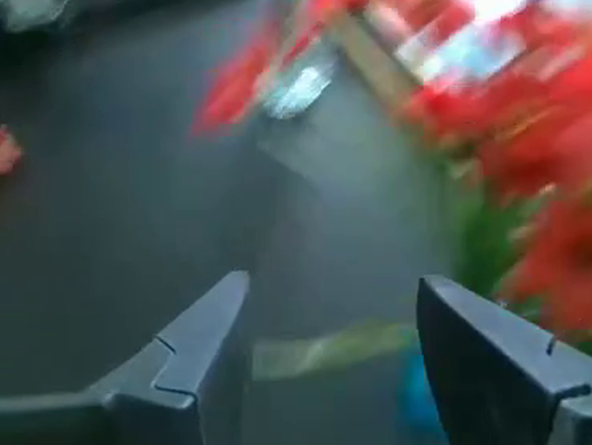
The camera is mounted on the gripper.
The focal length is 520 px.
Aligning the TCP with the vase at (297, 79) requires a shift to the left.
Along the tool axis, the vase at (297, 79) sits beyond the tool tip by 380mm.
